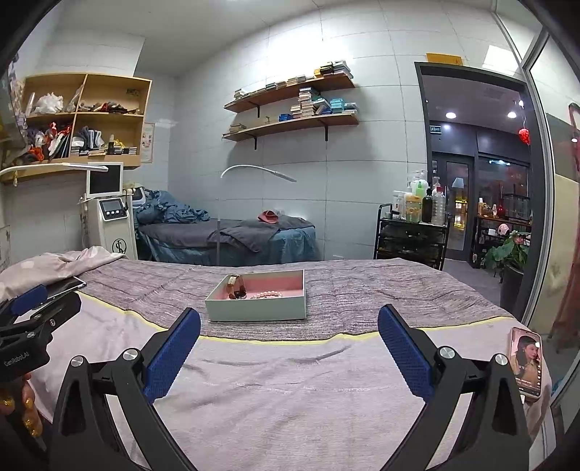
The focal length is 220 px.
Give the 3D distance separating the curved lamp located at (282, 175) and the spot at pixel (229, 346). Roughly is fine. Spell it out. One hundred eighteen centimetres.
Give the 3D distance separating the spot at pixel (131, 233) and the black trolley located at (411, 232). Roughly is fine. Spell it out. One hundred eighty-six centimetres.
Give the 3D distance separating the spot at pixel (176, 194) and the spot at pixel (343, 163). Roughly is fine. Spell it out. Two hundred twenty-one centimetres.
Give the 3D distance separating the spot at pixel (220, 119) and the spot at pixel (208, 253). Roughly is fine. Spell it out. One hundred sixty-one centimetres.
How far is the curved lamp located at (282, 175) from where the picture was taken? Roughly is fine. Spell it out. One hundred thirty-five centimetres.
Camera distance of the spot at pixel (220, 119)? Roughly is fine. Spell it out. Two hundred four centimetres.
